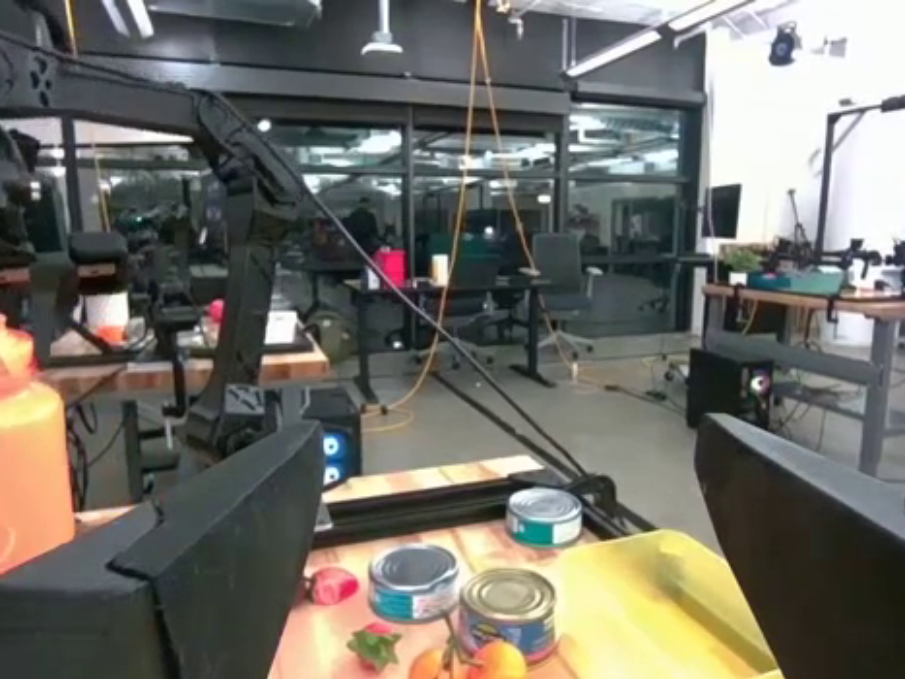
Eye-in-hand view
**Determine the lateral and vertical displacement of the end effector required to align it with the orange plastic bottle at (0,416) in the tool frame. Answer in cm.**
left by 32.1cm, down by 13.4cm

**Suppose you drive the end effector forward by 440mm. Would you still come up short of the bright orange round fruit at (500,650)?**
no

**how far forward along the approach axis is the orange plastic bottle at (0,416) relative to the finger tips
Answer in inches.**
10.9in

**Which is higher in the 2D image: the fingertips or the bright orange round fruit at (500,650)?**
the fingertips

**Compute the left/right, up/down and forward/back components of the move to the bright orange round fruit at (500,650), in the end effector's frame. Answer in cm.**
right by 1.3cm, down by 31.0cm, forward by 25.3cm

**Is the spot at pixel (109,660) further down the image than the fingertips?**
yes

